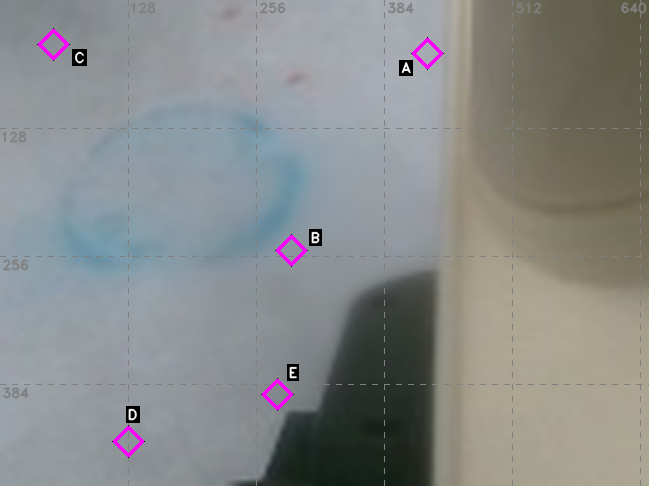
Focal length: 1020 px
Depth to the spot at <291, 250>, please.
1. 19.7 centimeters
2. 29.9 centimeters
1
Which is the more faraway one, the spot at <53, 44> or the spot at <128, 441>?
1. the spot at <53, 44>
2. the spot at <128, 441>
1
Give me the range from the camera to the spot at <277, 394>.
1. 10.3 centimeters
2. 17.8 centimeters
2
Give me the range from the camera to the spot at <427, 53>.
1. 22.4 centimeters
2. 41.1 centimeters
1
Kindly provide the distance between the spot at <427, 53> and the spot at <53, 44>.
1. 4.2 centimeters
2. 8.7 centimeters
2
